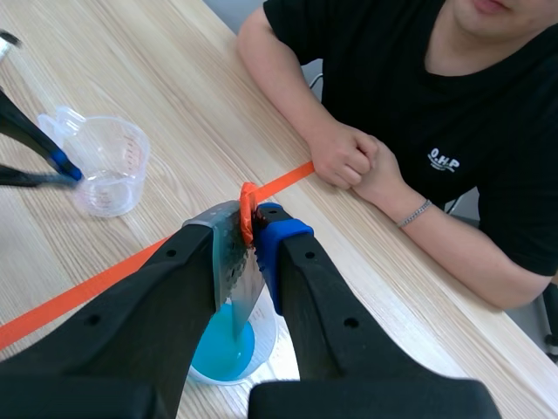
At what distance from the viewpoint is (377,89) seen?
1.841 feet

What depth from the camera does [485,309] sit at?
0.538m

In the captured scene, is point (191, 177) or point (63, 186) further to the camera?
point (191, 177)

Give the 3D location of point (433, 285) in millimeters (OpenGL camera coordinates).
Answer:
(233, -120, -528)

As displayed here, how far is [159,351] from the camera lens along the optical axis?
7.7 cm

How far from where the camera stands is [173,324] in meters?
0.083

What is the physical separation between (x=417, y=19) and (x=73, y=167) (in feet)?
1.624

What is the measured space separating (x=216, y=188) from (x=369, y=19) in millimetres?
355

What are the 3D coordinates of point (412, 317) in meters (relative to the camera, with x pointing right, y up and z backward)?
(0.183, -0.156, -0.482)

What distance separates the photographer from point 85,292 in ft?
1.159

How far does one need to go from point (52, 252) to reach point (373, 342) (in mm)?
401

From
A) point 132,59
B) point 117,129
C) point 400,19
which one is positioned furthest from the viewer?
point 132,59

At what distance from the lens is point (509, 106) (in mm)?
468

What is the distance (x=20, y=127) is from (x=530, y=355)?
2.300 feet

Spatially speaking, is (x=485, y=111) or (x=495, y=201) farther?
(x=495, y=201)

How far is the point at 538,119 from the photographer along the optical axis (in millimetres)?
455

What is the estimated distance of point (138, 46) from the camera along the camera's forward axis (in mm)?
574

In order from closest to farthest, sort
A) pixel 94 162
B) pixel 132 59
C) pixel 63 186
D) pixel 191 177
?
1. pixel 63 186
2. pixel 94 162
3. pixel 191 177
4. pixel 132 59

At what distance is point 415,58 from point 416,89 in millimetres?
46

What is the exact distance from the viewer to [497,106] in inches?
18.75

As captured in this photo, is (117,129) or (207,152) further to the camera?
(207,152)

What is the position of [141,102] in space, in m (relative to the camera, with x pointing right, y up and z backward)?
(-0.216, 0.159, -0.514)

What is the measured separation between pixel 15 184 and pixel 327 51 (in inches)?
20.30
